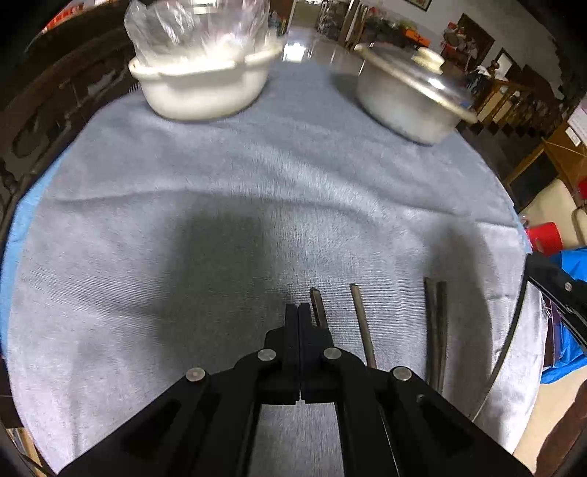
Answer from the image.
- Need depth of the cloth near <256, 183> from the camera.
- 0.204 metres
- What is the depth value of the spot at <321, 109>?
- 0.287 metres
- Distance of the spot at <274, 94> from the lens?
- 0.287 metres
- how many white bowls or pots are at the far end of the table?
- two
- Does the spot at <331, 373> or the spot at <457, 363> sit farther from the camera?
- the spot at <457, 363>
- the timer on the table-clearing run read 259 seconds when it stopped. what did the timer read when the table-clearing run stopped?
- 259 seconds
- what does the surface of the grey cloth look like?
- it's plain grey with soft wrinkles and creases running across it.
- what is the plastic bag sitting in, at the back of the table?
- bowl
